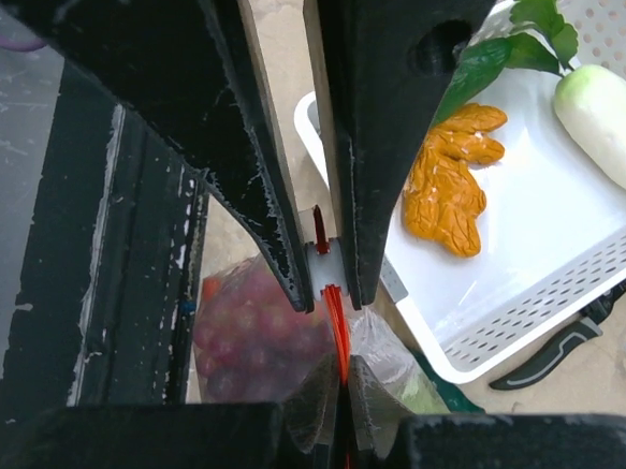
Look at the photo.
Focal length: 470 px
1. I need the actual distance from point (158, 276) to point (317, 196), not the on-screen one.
about 13.5 centimeters
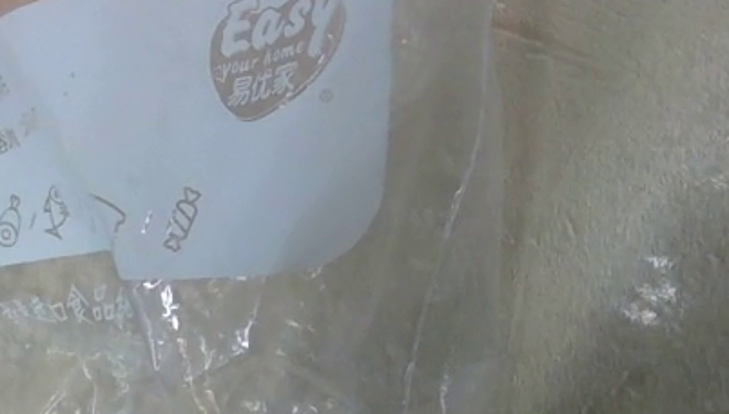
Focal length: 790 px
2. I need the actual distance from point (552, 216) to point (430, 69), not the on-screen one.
about 3.7 centimeters
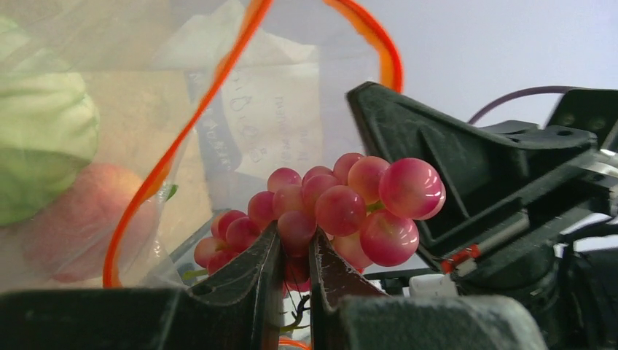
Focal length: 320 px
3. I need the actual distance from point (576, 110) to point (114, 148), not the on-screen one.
about 41.3 centimeters
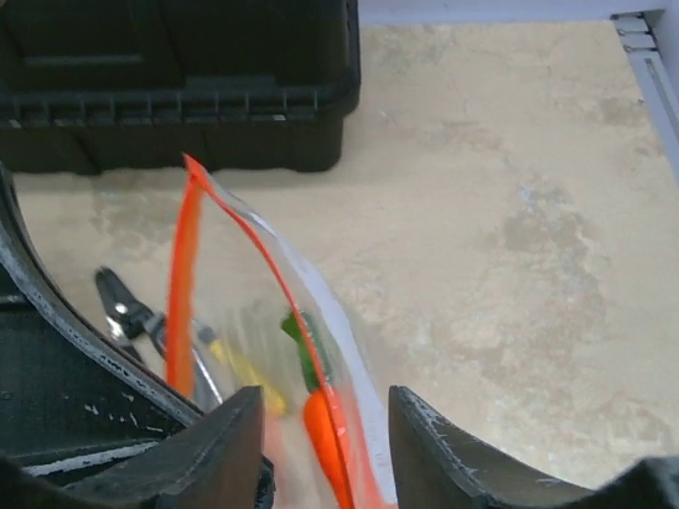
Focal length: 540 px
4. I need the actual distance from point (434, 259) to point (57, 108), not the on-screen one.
about 34.8 centimeters
